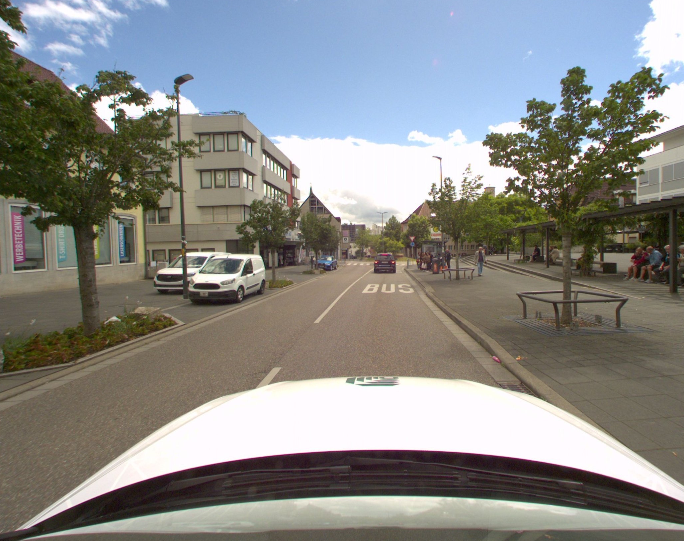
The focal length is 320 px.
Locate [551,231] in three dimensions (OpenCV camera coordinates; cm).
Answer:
(1502, -272, 2177)

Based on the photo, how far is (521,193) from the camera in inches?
250

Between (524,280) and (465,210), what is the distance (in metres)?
4.40

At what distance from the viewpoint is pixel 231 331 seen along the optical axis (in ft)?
23.7

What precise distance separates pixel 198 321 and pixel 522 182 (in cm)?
816

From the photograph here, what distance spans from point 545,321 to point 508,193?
271 cm

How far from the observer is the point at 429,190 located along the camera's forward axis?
17062 mm

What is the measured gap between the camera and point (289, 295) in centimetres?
1358

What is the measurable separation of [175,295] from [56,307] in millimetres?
3713

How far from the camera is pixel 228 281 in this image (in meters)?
11.4

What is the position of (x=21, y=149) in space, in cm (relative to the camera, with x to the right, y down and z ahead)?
(-454, -171, 491)

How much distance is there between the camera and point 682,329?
507 cm

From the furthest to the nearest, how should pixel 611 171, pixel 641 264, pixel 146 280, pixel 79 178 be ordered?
pixel 146 280
pixel 641 264
pixel 79 178
pixel 611 171

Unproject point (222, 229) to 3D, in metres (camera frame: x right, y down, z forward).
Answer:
(-10.25, -3.55, 29.00)

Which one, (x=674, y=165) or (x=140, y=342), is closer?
(x=140, y=342)

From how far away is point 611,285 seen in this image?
1004cm

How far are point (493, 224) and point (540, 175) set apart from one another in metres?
35.6

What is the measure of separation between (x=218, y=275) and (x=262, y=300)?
1860 millimetres

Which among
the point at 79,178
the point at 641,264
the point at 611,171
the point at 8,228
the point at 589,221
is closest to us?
the point at 611,171

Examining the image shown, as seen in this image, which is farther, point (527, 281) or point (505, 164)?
point (527, 281)

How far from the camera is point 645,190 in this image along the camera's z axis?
116ft

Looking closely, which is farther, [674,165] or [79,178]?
[674,165]

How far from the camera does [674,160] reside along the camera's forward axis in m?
31.8
